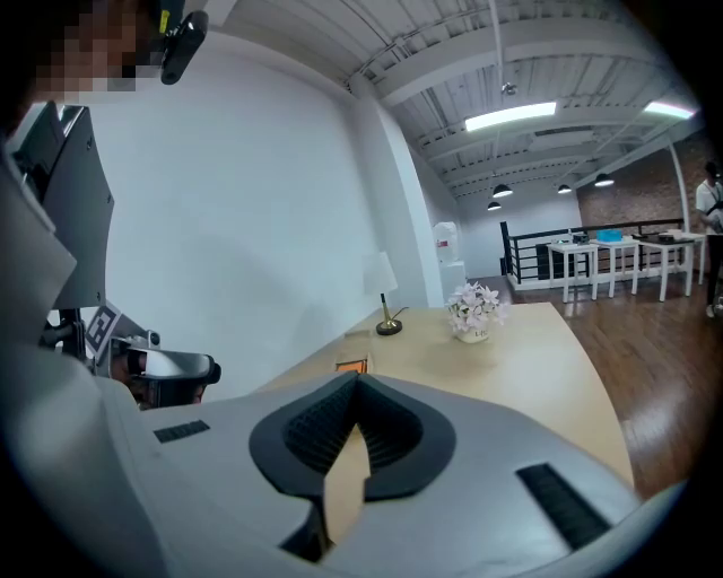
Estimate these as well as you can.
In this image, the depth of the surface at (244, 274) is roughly 56.6 centimeters.
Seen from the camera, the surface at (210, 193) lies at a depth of 46.4 centimeters.
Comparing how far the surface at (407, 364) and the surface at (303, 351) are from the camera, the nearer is the surface at (407, 364).
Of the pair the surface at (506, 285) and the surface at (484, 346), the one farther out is the surface at (506, 285).
